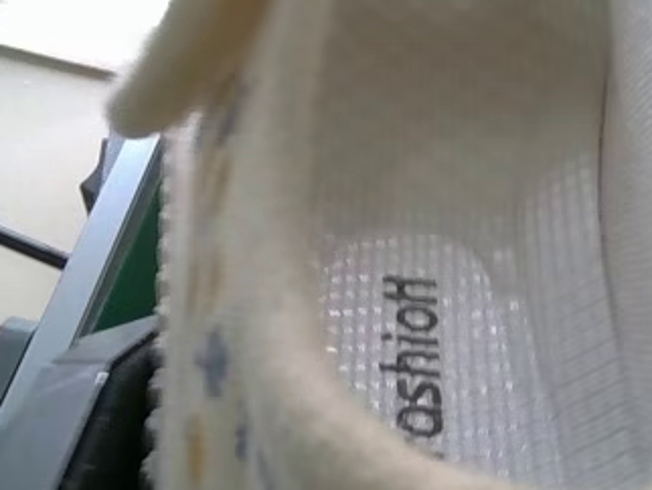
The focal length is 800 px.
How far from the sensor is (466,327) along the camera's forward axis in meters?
0.092

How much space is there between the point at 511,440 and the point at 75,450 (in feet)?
0.145

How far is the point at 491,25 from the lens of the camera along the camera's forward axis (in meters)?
0.100

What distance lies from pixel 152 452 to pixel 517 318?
0.148 ft

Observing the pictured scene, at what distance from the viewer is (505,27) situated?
10.1 centimetres

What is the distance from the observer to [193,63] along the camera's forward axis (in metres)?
0.071

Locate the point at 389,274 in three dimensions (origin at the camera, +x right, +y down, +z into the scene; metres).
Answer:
(0.008, 0.004, 0.095)

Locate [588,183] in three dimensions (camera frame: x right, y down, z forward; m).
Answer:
(0.032, -0.008, 0.097)

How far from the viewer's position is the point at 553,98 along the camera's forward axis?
0.102 meters

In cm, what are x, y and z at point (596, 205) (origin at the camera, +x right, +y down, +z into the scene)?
(3.2, -0.5, 9.5)

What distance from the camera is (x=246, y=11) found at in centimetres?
6.9

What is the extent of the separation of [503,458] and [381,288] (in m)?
0.024

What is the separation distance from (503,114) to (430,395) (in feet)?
0.124

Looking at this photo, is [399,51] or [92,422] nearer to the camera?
[92,422]

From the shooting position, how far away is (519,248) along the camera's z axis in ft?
0.315

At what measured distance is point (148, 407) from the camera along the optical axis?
0.071 meters

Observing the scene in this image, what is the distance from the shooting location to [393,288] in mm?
94

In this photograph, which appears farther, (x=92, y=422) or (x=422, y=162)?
(x=422, y=162)

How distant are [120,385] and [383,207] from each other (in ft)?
0.138
